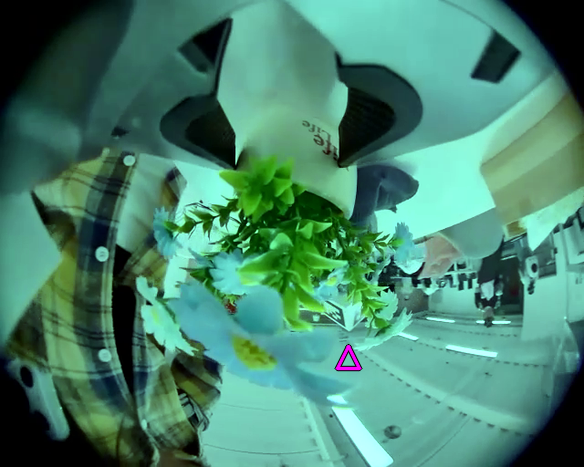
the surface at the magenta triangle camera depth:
8.6 ft
